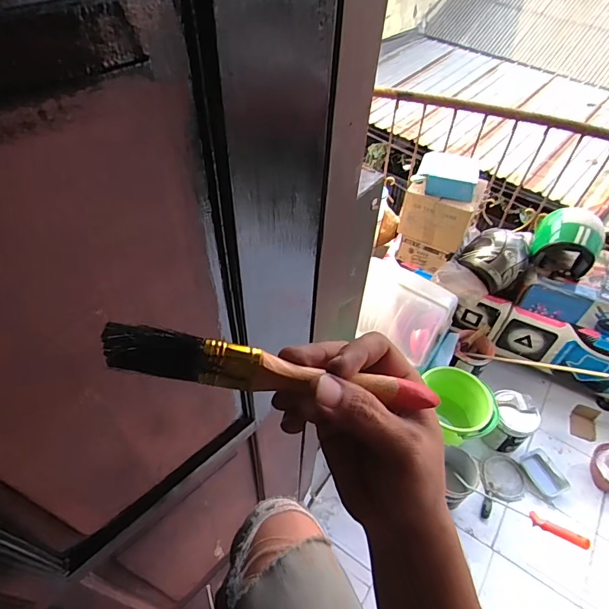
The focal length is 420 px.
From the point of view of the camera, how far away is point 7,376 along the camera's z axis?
0.902 feet

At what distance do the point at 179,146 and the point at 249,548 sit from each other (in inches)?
17.90

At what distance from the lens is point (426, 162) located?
1880 mm

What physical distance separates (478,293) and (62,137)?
1.763m

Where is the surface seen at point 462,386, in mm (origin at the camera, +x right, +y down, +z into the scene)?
(624, 324, 1656)

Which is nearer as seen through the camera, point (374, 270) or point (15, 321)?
point (15, 321)

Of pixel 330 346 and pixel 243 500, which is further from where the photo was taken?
pixel 243 500

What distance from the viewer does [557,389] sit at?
179.1 cm

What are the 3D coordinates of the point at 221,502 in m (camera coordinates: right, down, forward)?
(-0.142, 0.339, 0.718)

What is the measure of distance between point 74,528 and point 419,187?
5.370ft

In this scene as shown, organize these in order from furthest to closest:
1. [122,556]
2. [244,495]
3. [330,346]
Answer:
[244,495] → [122,556] → [330,346]

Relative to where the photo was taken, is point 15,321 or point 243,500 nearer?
point 15,321

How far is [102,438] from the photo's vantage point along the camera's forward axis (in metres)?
0.388

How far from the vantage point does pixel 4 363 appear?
0.268m

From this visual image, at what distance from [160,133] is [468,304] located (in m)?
1.710

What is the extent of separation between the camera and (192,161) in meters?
0.298

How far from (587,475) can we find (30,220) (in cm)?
199.6

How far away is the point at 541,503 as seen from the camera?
1.586 meters

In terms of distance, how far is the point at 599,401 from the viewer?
1.818 meters

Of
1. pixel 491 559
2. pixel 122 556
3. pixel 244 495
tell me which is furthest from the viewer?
pixel 491 559

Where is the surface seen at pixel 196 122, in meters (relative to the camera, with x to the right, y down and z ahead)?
(-0.073, -0.123, 0.283)

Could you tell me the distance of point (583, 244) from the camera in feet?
5.166

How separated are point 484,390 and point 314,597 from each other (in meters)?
1.313
